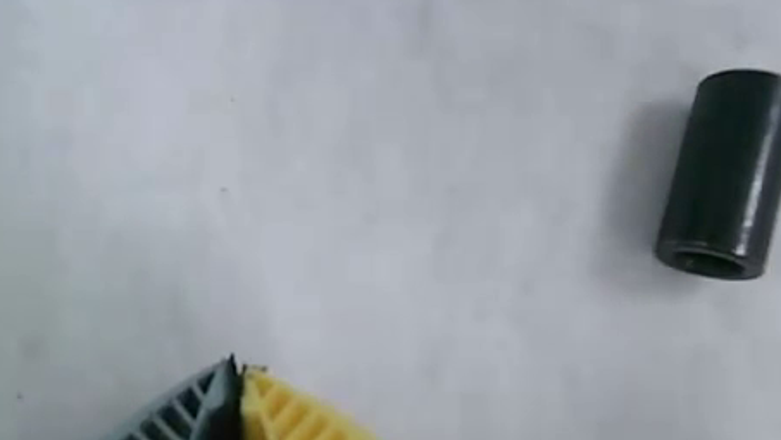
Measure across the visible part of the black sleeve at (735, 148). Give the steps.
Real size ≈ 3.8 cm
Opposite edges: (705, 277), (755, 69)
Size in the image = sqrt((755 - 705)^2 + (277 - 69)^2) = 214 px
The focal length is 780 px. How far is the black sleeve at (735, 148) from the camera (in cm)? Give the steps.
Distance from the camera = focal length * real size / size in the image = 780 * 3.8 / 214 = 13.9 cm
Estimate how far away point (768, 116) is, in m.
0.14
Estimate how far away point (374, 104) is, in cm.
15.5
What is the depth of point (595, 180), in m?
0.15
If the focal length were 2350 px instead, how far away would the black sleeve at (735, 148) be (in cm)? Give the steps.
Distance from the camera = focal length * real size / size in the image = 2350 * 3.8 / 214 = 41.7 cm
